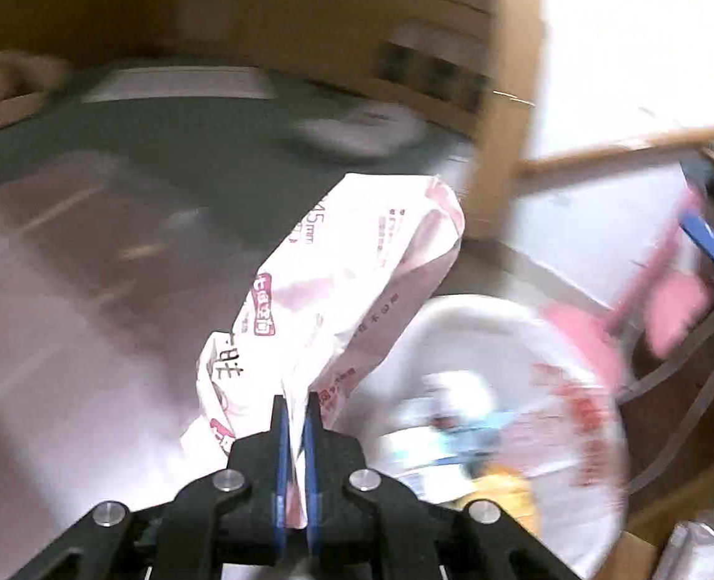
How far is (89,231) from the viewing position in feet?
1.294

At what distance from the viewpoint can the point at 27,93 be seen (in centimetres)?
64.1

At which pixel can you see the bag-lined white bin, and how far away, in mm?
[471, 309], 353 mm

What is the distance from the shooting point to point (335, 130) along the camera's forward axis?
2.220ft

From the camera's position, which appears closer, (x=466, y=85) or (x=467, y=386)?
(x=467, y=386)

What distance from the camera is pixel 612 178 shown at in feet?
3.216

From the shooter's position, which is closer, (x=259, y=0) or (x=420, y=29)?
(x=420, y=29)

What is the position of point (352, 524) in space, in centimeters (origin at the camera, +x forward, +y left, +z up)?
(6.8, -0.1, -4.7)

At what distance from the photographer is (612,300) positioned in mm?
1183

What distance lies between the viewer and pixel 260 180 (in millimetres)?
583

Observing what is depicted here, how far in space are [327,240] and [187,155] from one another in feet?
1.904

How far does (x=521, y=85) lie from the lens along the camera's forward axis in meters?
0.546

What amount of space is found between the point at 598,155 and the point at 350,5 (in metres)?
0.885

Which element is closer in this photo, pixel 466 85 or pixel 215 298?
pixel 215 298

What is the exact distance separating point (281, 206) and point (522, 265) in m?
1.027

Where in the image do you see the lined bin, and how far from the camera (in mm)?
[528,409], 384 mm

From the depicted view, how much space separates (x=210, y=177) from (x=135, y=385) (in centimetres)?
38.4

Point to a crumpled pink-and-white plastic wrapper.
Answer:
(347, 296)

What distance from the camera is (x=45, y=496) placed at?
18.1cm

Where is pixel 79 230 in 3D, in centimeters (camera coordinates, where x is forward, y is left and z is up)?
(39.0, 34.7, 8.2)
